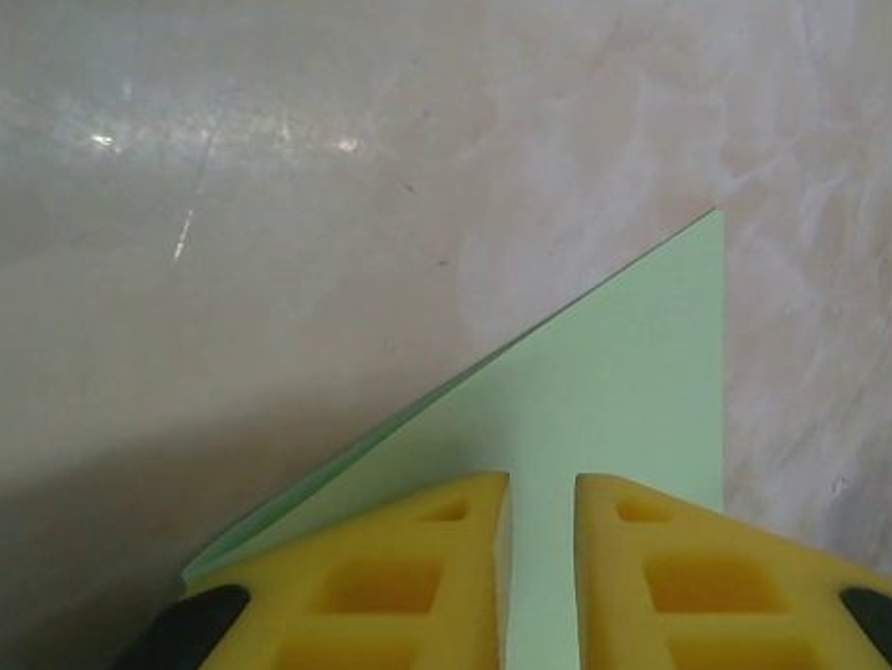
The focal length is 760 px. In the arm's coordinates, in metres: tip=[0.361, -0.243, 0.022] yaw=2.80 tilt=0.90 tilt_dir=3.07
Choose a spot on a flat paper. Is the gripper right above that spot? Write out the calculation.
Flat paper: pixel (626, 381)
Spot straight below the gripper: (492, 485)
Offset right in the picture ≈ 0.029 m
Offset up in the picture ≈ 0.004 m
Picture right, in the arm's axes = (cos(yaw), sin(yaw)) = (cos(2.80), sin(2.80)) = (-0.942, 0.335)
Picture up, in the arm's axes = (-sin(yaw), cos(yaw)) = (-0.335, -0.942)
Move = offset right · picture right + offset up · picture up = 0.029 · (-0.942, 0.335) + 0.004 · (-0.335, -0.942) = (-0.029, 0.006) m
Goal = tip + move = (0.361, -0.243) + (-0.029, 0.006) = (0.332, -0.237) m
Length of the move = √((-0.029)² + 0.006²) = 0.030 m
Lined up (within 0.02 m)? 0.030 ≥ 0.02, so no
